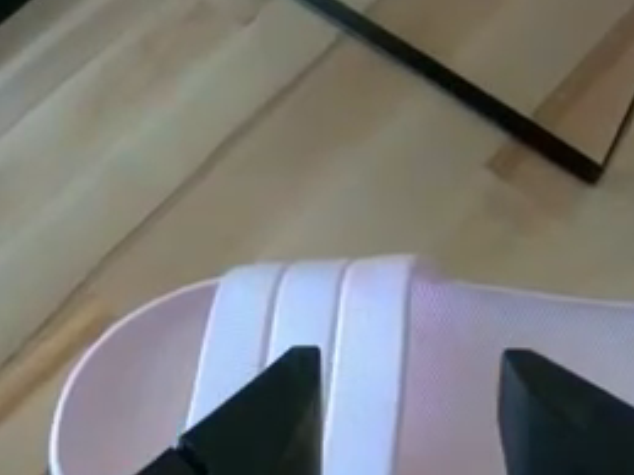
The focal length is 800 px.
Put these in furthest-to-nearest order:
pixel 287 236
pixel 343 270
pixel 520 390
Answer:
pixel 287 236 → pixel 343 270 → pixel 520 390

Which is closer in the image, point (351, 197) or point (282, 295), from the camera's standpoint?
point (282, 295)

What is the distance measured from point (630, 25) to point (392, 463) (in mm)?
241

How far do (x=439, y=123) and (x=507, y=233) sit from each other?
0.06m

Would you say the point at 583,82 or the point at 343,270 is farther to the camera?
the point at 583,82

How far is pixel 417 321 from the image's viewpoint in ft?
0.85

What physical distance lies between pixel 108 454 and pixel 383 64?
0.677 feet

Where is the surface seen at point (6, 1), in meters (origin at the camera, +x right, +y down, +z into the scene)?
(-0.155, -0.118, 0.399)

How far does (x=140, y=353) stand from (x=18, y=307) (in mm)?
59

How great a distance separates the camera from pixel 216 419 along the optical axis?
81 millimetres

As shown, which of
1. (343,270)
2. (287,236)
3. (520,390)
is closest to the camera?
(520,390)

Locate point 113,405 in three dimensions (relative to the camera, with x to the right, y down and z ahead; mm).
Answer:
(-79, 66, 313)

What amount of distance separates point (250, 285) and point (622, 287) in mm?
148

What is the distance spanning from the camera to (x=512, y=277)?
318mm

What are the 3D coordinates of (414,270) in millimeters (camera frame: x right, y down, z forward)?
(33, 11, 266)

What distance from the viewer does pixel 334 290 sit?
0.881ft

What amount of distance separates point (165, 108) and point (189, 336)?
0.11 meters

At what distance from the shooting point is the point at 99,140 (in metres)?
0.36

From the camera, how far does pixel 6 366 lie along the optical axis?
1.066 feet

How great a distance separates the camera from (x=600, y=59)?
0.36 metres

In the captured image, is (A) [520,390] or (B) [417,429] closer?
(A) [520,390]

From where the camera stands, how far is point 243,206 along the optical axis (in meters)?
0.34

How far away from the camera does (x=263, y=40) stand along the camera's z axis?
1.245 feet
